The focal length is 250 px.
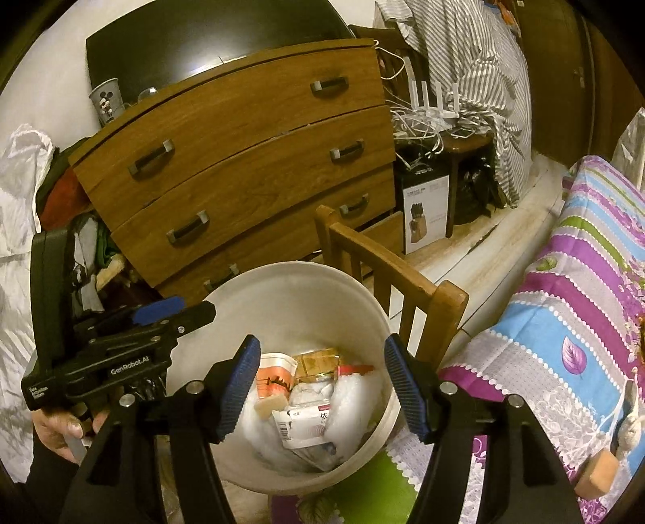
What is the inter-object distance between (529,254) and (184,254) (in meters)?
1.30

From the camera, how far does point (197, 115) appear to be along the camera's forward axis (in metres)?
0.38

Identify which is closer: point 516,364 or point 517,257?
point 516,364

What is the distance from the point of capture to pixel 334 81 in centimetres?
45.9

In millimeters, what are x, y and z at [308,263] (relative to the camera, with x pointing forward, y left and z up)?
(284, 15, 14)

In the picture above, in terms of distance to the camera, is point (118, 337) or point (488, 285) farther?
point (488, 285)

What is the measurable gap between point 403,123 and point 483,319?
2.521 ft

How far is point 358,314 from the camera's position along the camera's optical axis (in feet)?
0.87

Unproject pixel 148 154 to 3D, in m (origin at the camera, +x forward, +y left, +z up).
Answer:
(0.363, 0.350, 0.243)

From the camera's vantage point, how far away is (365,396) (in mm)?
275

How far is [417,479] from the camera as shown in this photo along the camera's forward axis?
0.13 m

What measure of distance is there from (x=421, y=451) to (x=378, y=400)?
12.8 cm

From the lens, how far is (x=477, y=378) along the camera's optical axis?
18.8cm

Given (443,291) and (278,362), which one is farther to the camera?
(278,362)

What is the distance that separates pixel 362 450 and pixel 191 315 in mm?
159

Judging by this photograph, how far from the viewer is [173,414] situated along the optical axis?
60 mm

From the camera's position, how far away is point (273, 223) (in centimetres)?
62.5

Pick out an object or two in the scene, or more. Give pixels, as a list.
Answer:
- tan block (597, 474)
- bedspread (564, 323)
